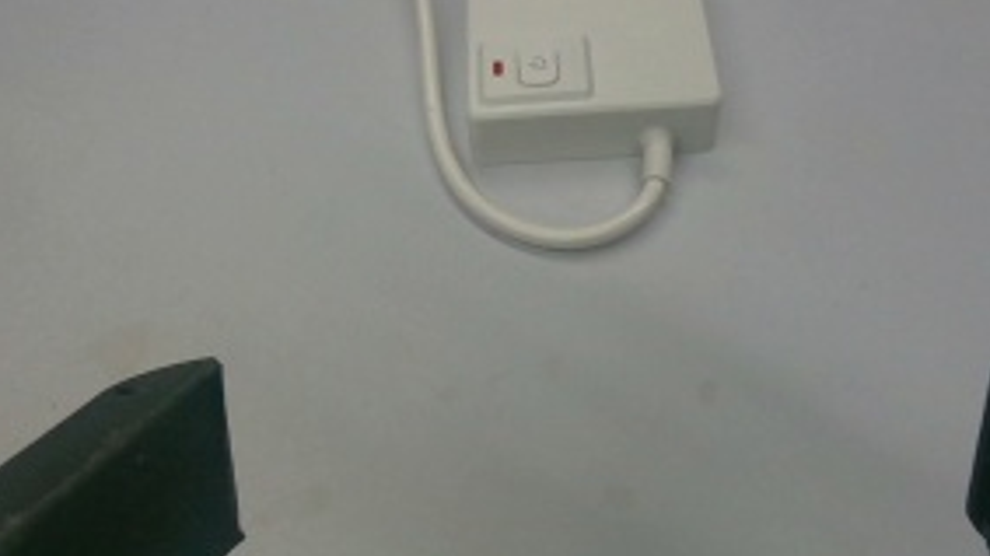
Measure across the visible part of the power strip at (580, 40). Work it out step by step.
True size ~ 8.3 cm
Opposite edges: (470, 40), (708, 40)
Size in the image = 708 - 470 = 238 px
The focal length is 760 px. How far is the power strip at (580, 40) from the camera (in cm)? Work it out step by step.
Distance from the camera = focal length * true size / size in the image = 760 * 8.3 / 238 = 26.5 cm
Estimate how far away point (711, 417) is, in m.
0.227
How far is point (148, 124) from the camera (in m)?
0.293
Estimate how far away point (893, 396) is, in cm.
22.7
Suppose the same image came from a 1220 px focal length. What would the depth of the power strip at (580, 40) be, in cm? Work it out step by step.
Distance from the camera = focal length * true size / size in the image = 1220 * 8.3 / 238 = 42.5 cm
